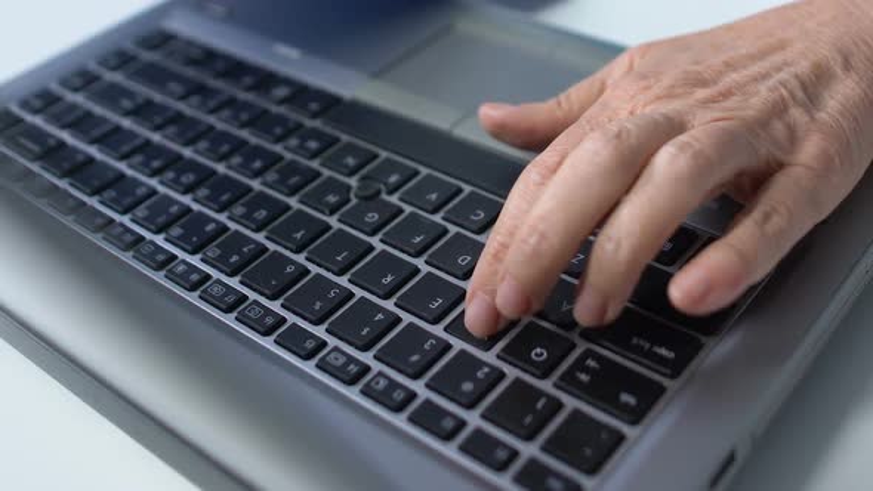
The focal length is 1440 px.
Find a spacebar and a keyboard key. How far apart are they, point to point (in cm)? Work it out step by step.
Spacebar: at (428, 147), depth ≈ 38.6 cm
Keyboard key: at (647, 342), depth ≈ 31.7 cm
Offset in the image plane ≈ 6.8 cm
Depth offset = 38.6 - 31.7 = 6.9 cm
Distance = sqrt(offset in the image plane^2 + depth offset^2) = sqrt(6.8^2 + 6.9^2) = 9.7 cm
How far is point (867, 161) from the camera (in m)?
0.349
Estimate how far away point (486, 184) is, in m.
0.368
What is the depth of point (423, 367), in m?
0.319
